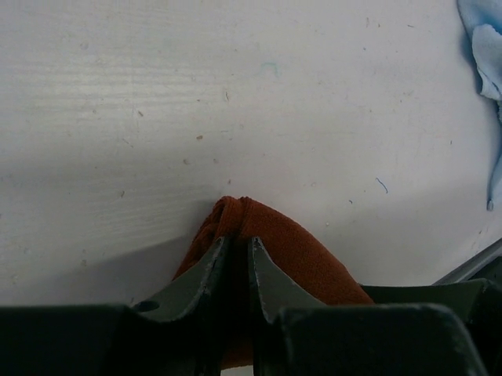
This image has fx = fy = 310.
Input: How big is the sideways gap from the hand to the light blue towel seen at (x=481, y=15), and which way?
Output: 24.1 cm right
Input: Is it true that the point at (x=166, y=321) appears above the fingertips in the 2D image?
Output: no
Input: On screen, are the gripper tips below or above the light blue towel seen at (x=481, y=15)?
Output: below
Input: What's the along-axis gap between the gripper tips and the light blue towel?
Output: 25.8 cm
